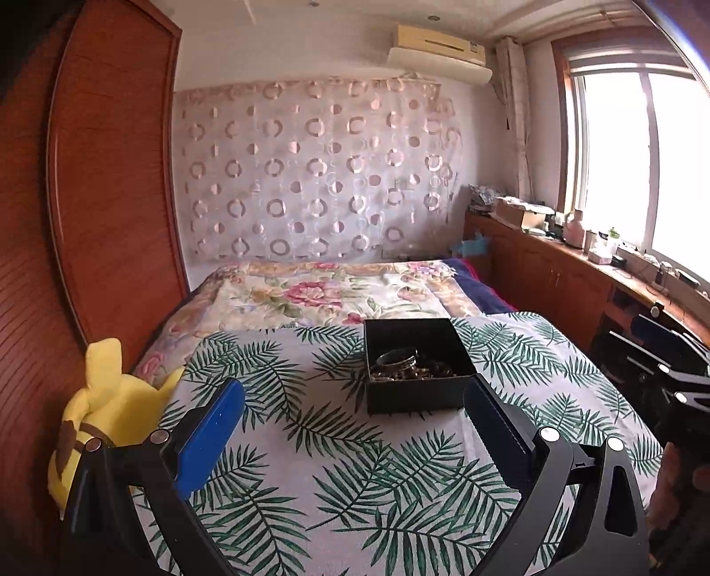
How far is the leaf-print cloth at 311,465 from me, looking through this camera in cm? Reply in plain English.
Roughly 23.8 centimeters from the viewpoint.

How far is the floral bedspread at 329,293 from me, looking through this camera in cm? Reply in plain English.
Roughly 123.6 centimeters from the viewpoint.

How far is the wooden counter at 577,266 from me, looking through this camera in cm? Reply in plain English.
Roughly 108.4 centimeters from the viewpoint.

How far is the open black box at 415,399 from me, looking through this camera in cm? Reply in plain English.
Roughly 29.0 centimeters from the viewpoint.

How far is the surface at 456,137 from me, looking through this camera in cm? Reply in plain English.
Roughly 185.5 centimeters from the viewpoint.

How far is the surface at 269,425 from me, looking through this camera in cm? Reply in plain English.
Roughly 28.3 centimeters from the viewpoint.

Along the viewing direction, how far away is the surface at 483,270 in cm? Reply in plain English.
188.0 centimeters from the camera.

